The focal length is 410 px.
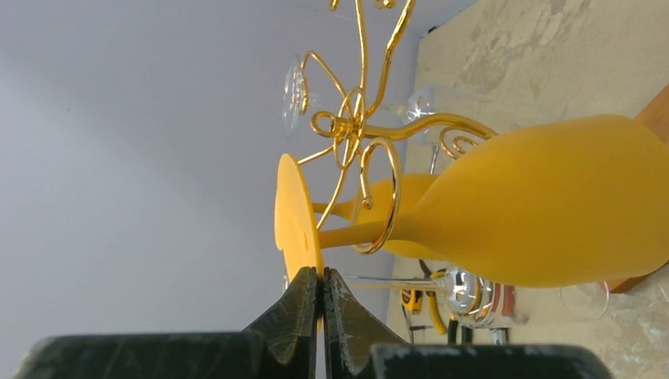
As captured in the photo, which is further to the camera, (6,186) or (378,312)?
(378,312)

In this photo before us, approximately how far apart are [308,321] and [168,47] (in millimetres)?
842

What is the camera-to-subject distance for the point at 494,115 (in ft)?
2.09

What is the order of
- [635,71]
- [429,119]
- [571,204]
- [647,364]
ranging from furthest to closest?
[635,71]
[647,364]
[429,119]
[571,204]

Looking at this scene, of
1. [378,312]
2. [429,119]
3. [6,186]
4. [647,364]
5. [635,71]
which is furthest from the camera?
[378,312]

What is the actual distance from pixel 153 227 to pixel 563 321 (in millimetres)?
717

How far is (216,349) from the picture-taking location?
0.03 meters

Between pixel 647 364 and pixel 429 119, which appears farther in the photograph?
pixel 647 364

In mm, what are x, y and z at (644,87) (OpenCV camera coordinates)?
(313, -103, 415)

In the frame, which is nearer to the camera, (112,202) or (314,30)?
(112,202)

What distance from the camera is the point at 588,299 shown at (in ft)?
1.44

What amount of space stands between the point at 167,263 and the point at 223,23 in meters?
0.50

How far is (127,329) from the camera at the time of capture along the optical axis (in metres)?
0.79

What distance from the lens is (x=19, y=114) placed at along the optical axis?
0.74 meters

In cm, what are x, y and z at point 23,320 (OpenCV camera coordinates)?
(-59.4, 25.0, 74.0)

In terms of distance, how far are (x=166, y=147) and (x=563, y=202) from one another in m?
0.78

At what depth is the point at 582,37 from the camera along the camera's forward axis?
0.50 m

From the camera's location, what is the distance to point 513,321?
0.54 meters

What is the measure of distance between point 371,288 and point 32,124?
29.69 inches

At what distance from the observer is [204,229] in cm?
82.5

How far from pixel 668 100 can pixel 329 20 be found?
2.186 ft

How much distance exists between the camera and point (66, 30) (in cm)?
75.5

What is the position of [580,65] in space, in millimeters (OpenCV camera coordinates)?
(295, -149, 494)
